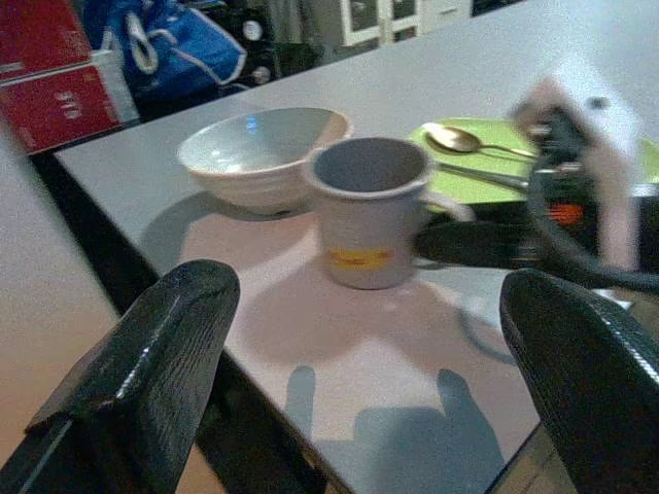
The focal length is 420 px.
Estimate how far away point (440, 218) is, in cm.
25.6
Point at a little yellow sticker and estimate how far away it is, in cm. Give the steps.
Location: (372, 259)
Edges: (330, 259), (390, 259)
Apparent size = 390 - 330 = 60 px
Real size ≈ 4.0 cm
Distance = focal length · real size / apparent size = 420 · 4.0 / 60 = 28.0 cm
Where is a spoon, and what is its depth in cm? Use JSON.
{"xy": [449, 138], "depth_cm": 43.9}
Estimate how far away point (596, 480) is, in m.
0.068
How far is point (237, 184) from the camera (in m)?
0.313
